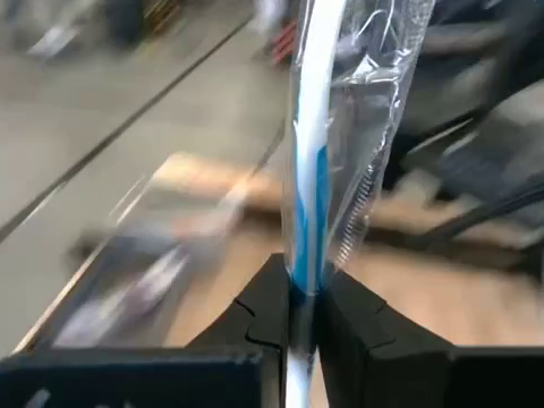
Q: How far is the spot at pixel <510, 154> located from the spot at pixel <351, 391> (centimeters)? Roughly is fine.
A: 96
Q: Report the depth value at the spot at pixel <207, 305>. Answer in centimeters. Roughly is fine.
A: 56
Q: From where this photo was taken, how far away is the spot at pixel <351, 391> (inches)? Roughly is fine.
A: 3
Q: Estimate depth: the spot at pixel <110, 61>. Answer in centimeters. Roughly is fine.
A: 369
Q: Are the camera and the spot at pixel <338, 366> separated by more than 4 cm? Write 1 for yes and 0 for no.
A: 1
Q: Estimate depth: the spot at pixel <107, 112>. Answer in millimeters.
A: 2826
